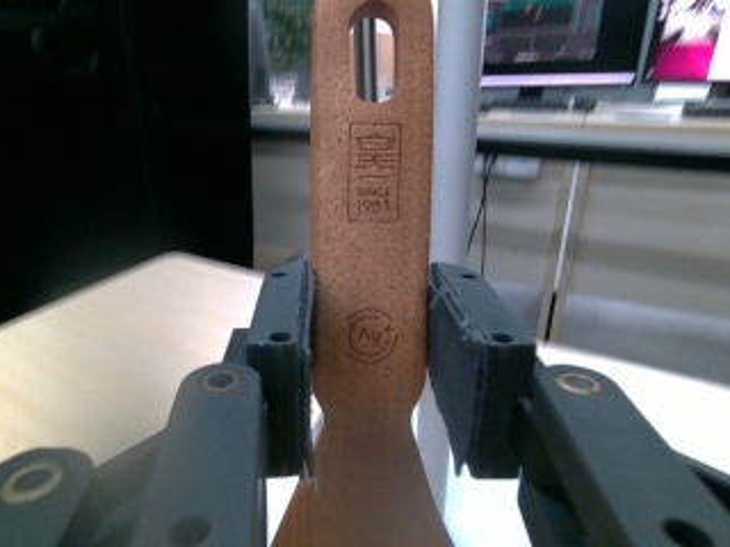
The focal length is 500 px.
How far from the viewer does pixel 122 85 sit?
1.354 meters

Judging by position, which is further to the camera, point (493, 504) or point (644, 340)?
point (644, 340)

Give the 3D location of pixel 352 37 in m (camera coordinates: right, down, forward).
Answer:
(-0.003, -0.045, 0.095)

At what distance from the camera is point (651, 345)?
1.587 m

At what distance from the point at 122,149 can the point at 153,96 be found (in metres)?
0.188

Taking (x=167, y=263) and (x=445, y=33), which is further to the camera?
(x=167, y=263)

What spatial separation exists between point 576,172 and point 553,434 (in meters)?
1.428

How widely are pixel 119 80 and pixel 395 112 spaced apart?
1.534 m

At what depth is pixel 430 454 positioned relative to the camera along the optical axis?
0.888 ft

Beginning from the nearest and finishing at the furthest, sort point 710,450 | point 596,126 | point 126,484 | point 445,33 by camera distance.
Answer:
1. point 126,484
2. point 445,33
3. point 710,450
4. point 596,126

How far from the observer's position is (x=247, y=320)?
54.0cm

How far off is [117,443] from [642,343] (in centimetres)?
161.2

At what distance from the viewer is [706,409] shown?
41.4 centimetres

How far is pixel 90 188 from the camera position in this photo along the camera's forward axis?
1.440m

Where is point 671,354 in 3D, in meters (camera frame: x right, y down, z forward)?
(0.926, 0.246, 1.577)

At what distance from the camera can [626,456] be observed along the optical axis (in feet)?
0.189

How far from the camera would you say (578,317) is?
156.1 centimetres

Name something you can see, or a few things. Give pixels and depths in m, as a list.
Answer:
- spatula (372, 263): 0.094 m
